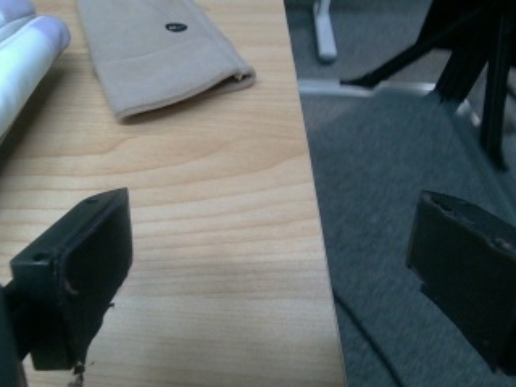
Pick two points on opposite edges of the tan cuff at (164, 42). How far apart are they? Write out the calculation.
Real size ≈ 8.3 cm
Edge pixels: (93, 61), (216, 29)
Size in pixels = √((216 − 93)² + (61 − 29)²) = 127 px
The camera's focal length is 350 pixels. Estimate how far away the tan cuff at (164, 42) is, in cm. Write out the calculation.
Depth = focal length × real size ÷ size in pixels = 350 × 8.3 ÷ 127 = 22.9 cm
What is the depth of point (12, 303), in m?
0.062
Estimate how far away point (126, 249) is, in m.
0.090
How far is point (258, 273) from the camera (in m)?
0.130
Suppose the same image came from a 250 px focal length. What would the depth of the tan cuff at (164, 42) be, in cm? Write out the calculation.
Depth = focal length × real size ÷ size in pixels = 250 × 8.3 ÷ 127 = 16.3 cm
